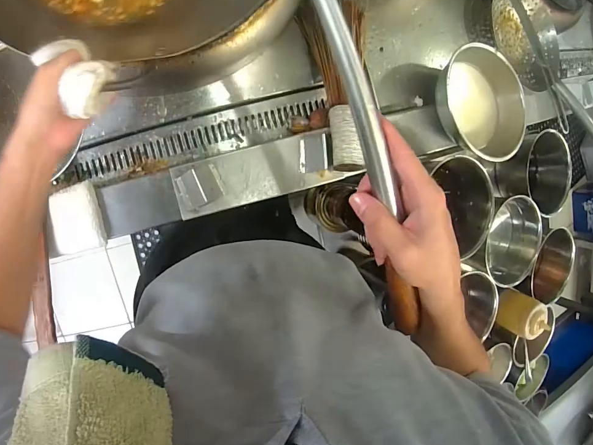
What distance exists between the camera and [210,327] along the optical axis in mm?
279

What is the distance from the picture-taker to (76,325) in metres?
1.24

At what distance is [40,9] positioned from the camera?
319mm

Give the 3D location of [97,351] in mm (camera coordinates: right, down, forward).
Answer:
(-95, 67, 160)

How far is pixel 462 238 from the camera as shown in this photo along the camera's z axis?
652mm

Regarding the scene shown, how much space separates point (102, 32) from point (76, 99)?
0.458ft

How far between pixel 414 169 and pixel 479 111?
45.1 centimetres

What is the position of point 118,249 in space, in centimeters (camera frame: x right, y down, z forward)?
(-64.9, 10.5, 127.3)

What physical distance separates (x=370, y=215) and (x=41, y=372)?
24.9cm

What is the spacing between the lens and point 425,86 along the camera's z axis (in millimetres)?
620

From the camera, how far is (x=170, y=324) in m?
0.31

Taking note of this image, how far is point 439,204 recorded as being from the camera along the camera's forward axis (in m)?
0.27

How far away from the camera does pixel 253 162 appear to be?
21.45 inches

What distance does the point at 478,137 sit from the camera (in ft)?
2.01

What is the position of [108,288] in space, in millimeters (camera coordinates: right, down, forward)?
(-687, 255, 1262)
